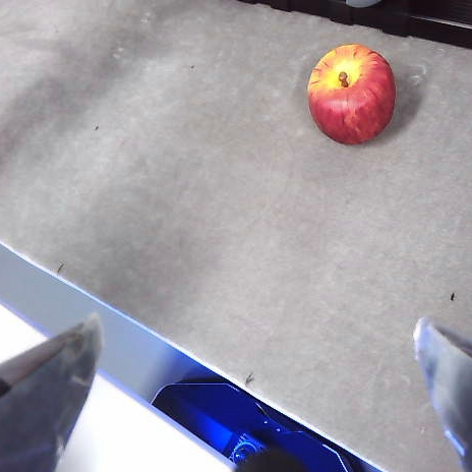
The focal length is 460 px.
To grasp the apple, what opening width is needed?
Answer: 6.8 cm
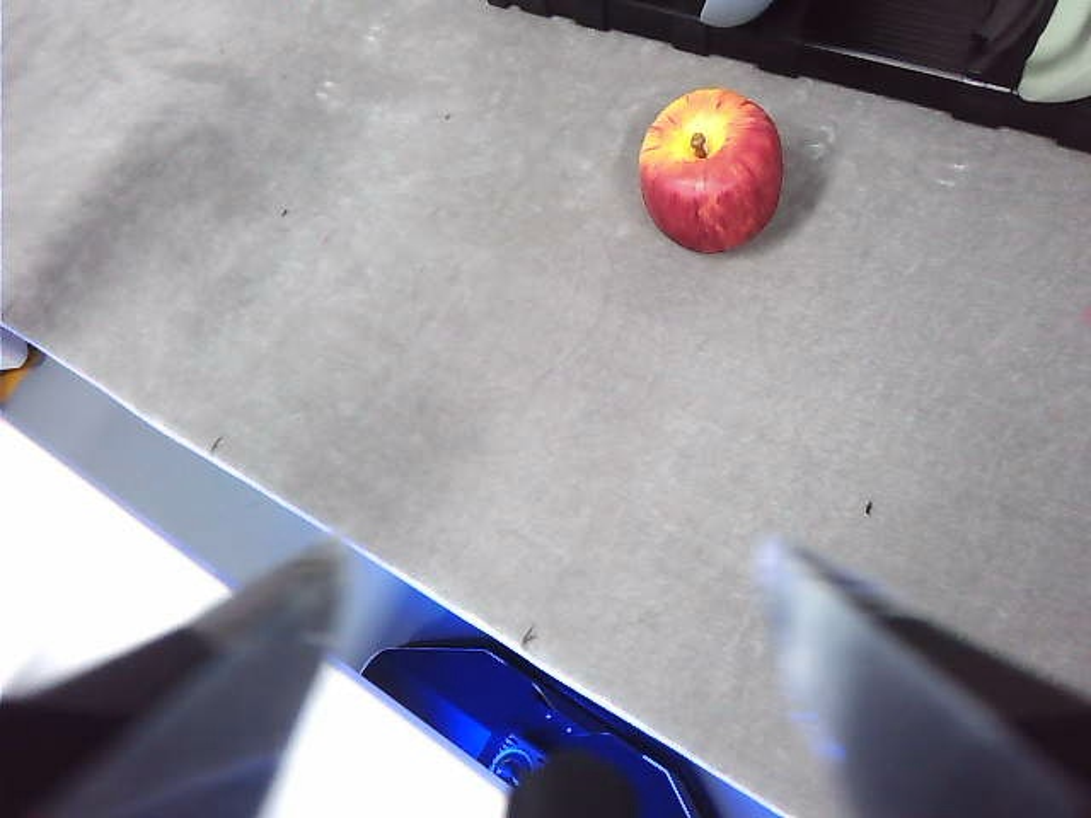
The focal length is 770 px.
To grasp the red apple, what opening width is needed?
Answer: 6.7 cm
